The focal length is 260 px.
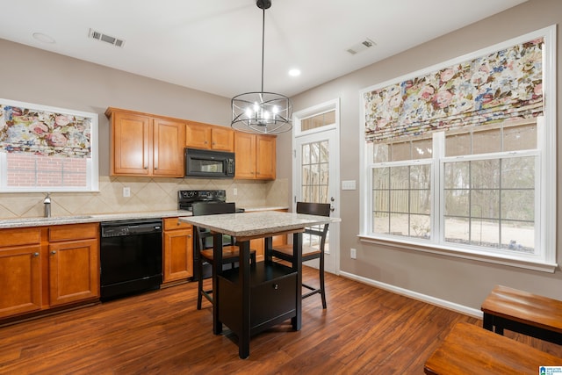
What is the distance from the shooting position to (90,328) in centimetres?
229

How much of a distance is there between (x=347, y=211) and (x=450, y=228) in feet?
3.97

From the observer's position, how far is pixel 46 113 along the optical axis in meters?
3.00

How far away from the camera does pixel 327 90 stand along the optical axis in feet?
12.7

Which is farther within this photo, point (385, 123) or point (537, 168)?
point (385, 123)

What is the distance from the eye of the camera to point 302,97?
4273 mm

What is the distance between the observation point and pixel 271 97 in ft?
14.8

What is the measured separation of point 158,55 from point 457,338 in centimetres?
372

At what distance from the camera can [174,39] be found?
2.77 meters

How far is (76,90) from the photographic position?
3164 millimetres

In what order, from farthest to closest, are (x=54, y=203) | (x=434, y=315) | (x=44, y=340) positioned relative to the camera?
(x=54, y=203)
(x=434, y=315)
(x=44, y=340)

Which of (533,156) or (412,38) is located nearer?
(533,156)

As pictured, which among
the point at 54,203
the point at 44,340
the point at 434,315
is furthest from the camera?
the point at 54,203

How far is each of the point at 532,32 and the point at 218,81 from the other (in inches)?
136

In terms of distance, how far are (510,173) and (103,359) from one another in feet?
11.9

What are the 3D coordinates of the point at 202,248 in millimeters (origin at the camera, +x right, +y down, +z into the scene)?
(-779, 600, 2594)

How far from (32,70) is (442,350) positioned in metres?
4.37

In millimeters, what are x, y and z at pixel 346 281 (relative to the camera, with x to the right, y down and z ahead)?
(855, 1228, 3420)

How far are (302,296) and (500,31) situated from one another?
2.98 m

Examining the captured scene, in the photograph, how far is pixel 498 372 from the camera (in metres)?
0.99

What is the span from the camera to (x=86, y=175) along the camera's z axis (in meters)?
3.25

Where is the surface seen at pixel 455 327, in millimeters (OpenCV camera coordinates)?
(867, 694, 1302)

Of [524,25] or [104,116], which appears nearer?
[524,25]
